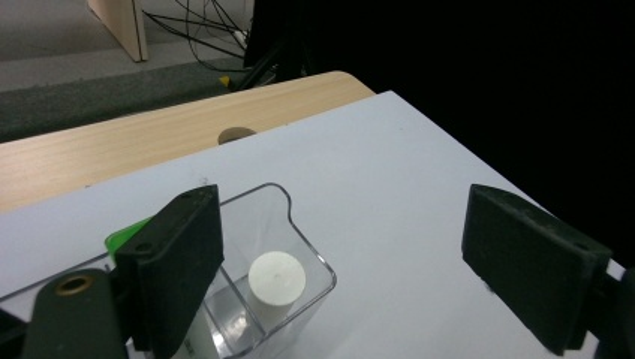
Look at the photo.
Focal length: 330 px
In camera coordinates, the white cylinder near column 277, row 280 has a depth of 5.9 in.
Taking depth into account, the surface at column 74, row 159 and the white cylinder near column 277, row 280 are 10.3 in apart.
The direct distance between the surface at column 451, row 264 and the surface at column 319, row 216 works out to 5.0 in.
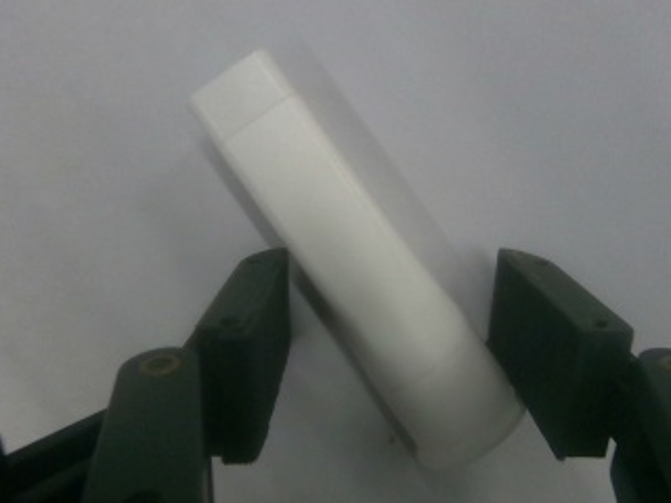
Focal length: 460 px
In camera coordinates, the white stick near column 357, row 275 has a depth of 3.4 in.
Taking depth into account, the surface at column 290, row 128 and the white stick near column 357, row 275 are 1.2 in apart.
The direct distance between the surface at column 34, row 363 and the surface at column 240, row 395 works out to 3.0 in.
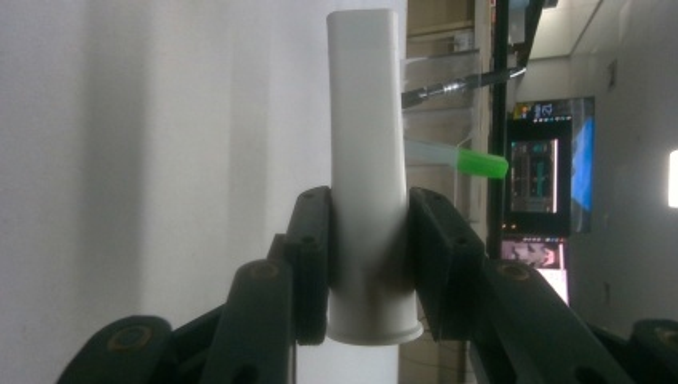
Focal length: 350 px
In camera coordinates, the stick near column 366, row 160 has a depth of 3.1 in.
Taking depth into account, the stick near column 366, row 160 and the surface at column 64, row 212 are 3.5 in apart.
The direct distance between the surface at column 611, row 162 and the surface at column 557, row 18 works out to 54.3 in.
